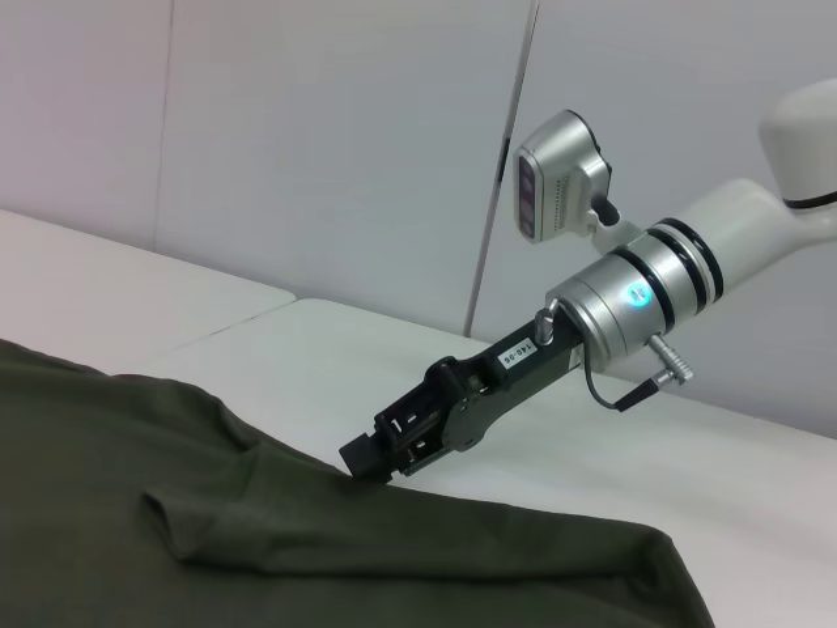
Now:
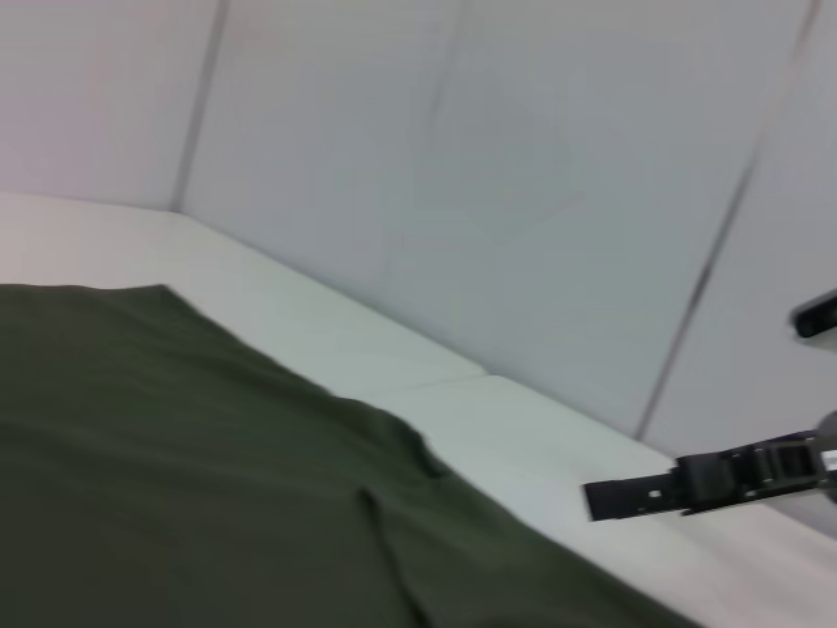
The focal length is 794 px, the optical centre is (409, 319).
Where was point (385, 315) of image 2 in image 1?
[169, 256]
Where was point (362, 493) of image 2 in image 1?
[147, 499]
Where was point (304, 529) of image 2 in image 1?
[68, 575]
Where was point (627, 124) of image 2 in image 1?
out of view
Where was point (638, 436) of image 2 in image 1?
[467, 332]
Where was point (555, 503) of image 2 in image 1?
hidden
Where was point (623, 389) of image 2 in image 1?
[443, 286]
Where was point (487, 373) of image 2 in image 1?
[298, 299]
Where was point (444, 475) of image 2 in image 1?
[253, 445]
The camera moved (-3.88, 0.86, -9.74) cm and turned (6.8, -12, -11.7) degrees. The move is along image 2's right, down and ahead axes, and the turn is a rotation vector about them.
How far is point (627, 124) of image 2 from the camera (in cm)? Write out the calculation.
Same point in image 1: out of view, so can't triangulate
Depth ≈ 87.2 cm
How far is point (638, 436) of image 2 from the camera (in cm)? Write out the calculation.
Same point in image 1: (467, 332)
Lens distortion: small
Without the rotation = (467, 332) rotated by (-6.8, 12, 11.7) degrees = (626, 459)
Shift in y = 459 - 436 = 23 px
Pixels from centre = 459 - 319 = 140 px
Depth = (focal length × move down - pixels from centre × move ahead) / shift = (794 × 0.86 - 140 × (-9.74)) / 23 = (682.84 - (-1363.6)) / 23 = 2046.44 / 23 = 89.0 cm
